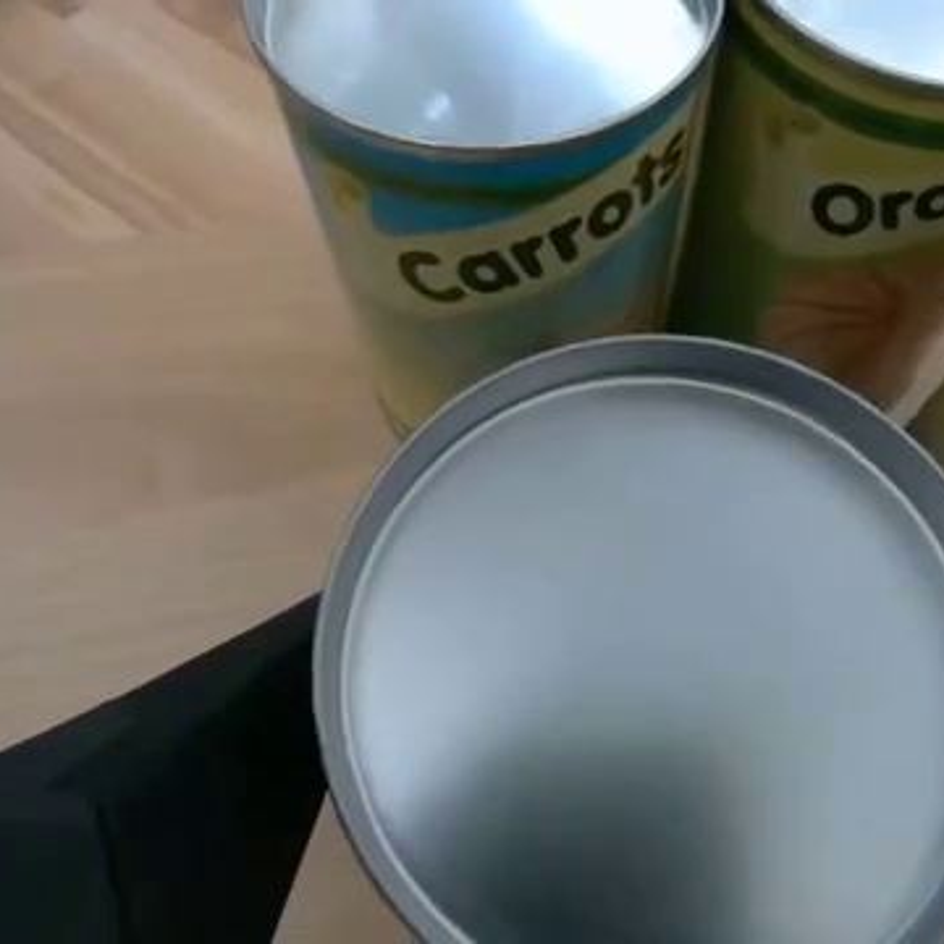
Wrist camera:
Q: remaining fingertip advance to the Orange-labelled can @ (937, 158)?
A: About 4.0 centimeters.
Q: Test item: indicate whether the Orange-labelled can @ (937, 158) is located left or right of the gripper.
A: Right.
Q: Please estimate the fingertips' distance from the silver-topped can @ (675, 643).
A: About 2.5 centimeters.
